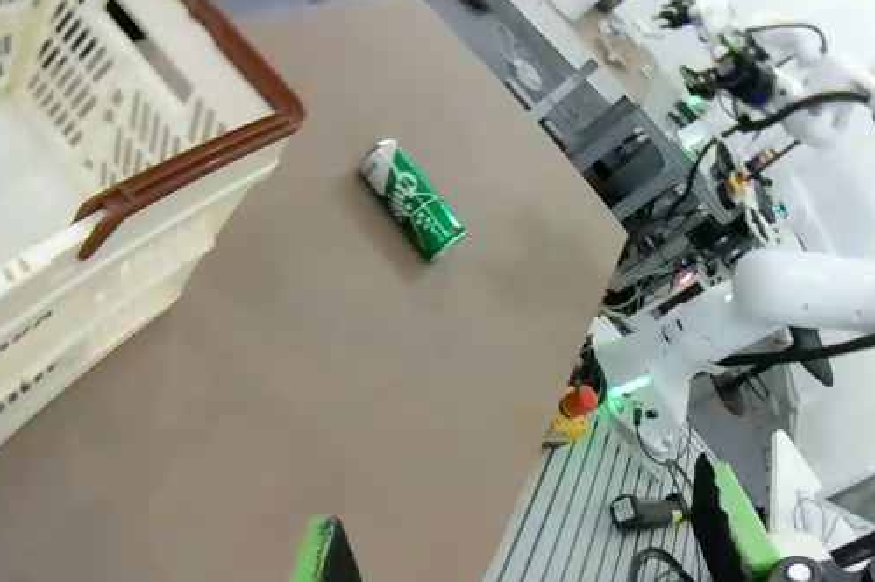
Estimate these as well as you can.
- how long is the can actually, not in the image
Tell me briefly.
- Around 13.1 cm, longest side.
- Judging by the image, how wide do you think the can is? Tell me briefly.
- Around 5.4 cm across.
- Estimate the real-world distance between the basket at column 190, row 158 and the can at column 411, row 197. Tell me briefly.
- 40.2 cm or so.
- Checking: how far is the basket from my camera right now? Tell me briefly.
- 25.5 cm, roughly.
